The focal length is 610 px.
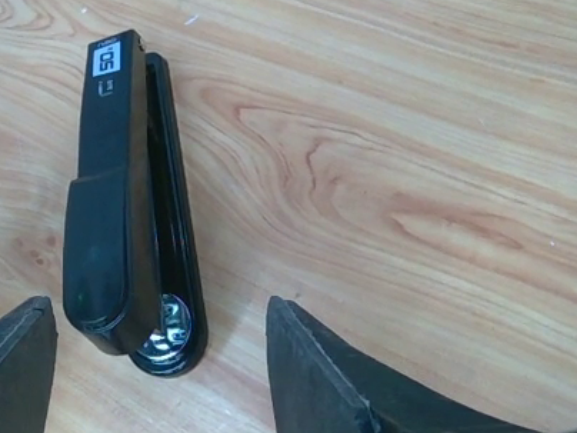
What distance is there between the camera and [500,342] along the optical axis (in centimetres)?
24.0

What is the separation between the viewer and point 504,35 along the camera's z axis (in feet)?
0.895

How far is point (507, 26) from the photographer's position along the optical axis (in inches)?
10.77

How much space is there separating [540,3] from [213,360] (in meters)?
0.196

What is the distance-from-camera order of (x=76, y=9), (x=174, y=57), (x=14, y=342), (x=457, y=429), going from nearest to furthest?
(x=457, y=429)
(x=14, y=342)
(x=174, y=57)
(x=76, y=9)

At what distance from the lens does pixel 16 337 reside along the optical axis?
0.107 metres

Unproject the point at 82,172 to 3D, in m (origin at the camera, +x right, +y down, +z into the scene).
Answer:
(-0.080, -0.017, 0.229)

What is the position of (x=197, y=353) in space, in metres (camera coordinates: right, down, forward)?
(-0.038, 0.057, 0.252)

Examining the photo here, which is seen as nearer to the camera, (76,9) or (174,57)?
(174,57)

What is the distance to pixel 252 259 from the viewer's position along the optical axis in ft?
0.868

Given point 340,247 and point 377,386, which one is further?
point 340,247

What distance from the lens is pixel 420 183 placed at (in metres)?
0.262

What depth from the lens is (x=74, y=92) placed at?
0.306 meters

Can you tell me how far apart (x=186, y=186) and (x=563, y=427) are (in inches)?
6.73

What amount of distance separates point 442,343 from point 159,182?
0.132 metres

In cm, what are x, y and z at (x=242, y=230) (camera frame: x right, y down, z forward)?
(-2.1, 0.6, 26.9)

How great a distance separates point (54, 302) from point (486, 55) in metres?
0.215

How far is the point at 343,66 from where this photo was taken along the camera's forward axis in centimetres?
28.2

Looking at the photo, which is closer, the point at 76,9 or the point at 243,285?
the point at 243,285

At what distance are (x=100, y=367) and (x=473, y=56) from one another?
0.205 meters

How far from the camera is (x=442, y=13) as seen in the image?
0.280 metres

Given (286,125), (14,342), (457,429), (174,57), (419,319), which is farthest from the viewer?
(174,57)

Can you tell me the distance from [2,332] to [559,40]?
0.791 feet
